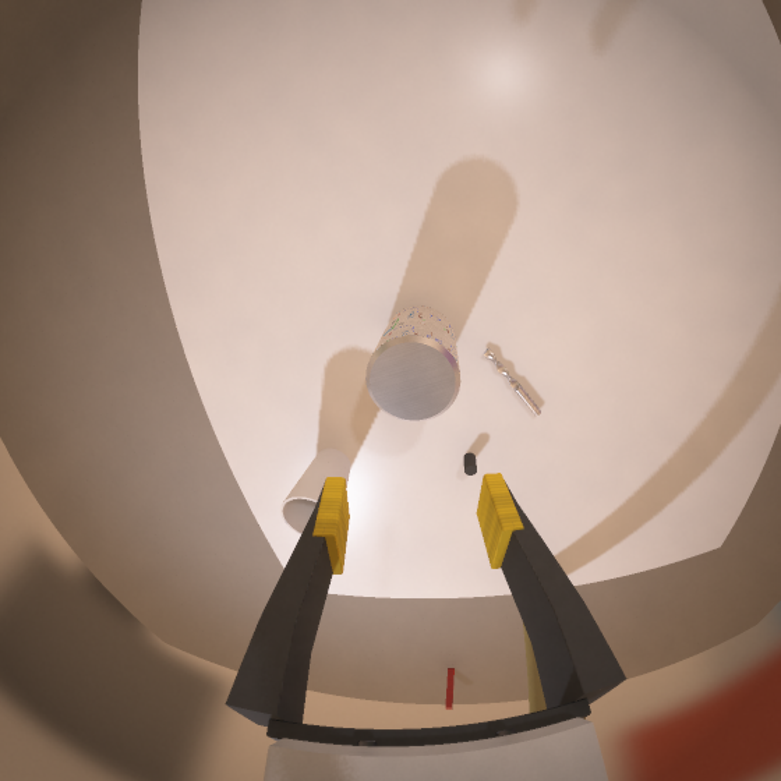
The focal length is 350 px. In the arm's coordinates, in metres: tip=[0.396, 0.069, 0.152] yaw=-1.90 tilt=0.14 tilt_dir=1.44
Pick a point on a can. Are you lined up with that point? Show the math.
Can: pixel (414, 366)
Where the gripper would land: (425, 387)
Error right in the picture ≈ -0.008 m
Error up in the picture ≈ 0.016 m
Picture right, in the arm's axes = (cos(yaw), sin(yaw)) = (cos(-1.90), sin(-1.90)) = (-0.323, -0.946)
Picture up, in the arm's axes = (-sin(yaw), cos(yaw)) = (0.946, -0.323)
Move = error right · picture right + error up · picture up = -0.008 · (-0.323, -0.946) + 0.016 · (0.946, -0.323) = (0.018, 0.002) m
Goal = tip + move = (0.396, 0.069) + (0.018, 0.002) = (0.414, 0.071) m
Distance to move = √(0.018² + 0.002²) = 0.018 m
Lined up (within 0.02 m)? 0.018 < 0.02, so yes
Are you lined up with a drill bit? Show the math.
Drill bit: pixel (513, 384)
Where the gripper would land: (425, 387)
Error right in the picture ≈ 0.095 m
Error up in the picture ≈ -0.041 m
Picture right, in the arm's axes = (cos(yaw), sin(yaw)) = (cos(-1.90), sin(-1.90)) = (-0.323, -0.946)
Picture up, in the arm's axes = (-sin(yaw), cos(yaw)) = (0.946, -0.323)
Move = error right · picture right + error up · picture up = 0.095 · (-0.323, -0.946) + (-0.041) · (0.946, -0.323) = (-0.069, -0.077) m
Goal = tip + move = (0.396, 0.069) + (-0.069, -0.077) = (0.327, -0.008) m
Distance to move = √((-0.069)² + (-0.077)²) = 0.103 m
Lined up (within 0.02 m)? 0.103 ≥ 0.02, so no
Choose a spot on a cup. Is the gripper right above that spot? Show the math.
Cup: pixel (311, 487)
Where the gripper would land: (425, 387)
Error right in the picture ≈ -0.119 m
Error up in the picture ≈ -0.139 m
Picture right, in the arm's axes = (cos(yaw), sin(yaw)) = (cos(-1.90), sin(-1.90)) = (-0.323, -0.946)
Picture up, in the arm's axes = (-sin(yaw), cos(yaw)) = (0.946, -0.323)
Move = error right · picture right + error up · picture up = -0.119 · (-0.323, -0.946) + (-0.139) · (0.946, -0.323) = (-0.093, 0.157) m
Goal = tip + move = (0.396, 0.069) + (-0.093, 0.157) = (0.303, 0.226) m
Distance to move = √((-0.093)² + 0.157²) = 0.182 m
Lined up (within 0.02 m)? 0.182 ≥ 0.02, so no
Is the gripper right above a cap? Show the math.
Cap: pixel (470, 463)
Where the gripper would land: (425, 387)
Error right in the picture ≈ 0.055 m
Error up in the picture ≈ -0.141 m
Picture right, in the arm's axes = (cos(yaw), sin(yaw)) = (cos(-1.90), sin(-1.90)) = (-0.323, -0.946)
Picture up, in the arm's axes = (-sin(yaw), cos(yaw)) = (0.946, -0.323)
Move = error right · picture right + error up · picture up = 0.055 · (-0.323, -0.946) + (-0.141) · (0.946, -0.323) = (-0.151, -0.006) m
Goal = tip + move = (0.396, 0.069) + (-0.151, -0.006) = (0.245, 0.063) m
Distance to move = √((-0.151)² + (-0.006)²) = 0.151 m
Lined up (within 0.02 m)? 0.151 ≥ 0.02, so no
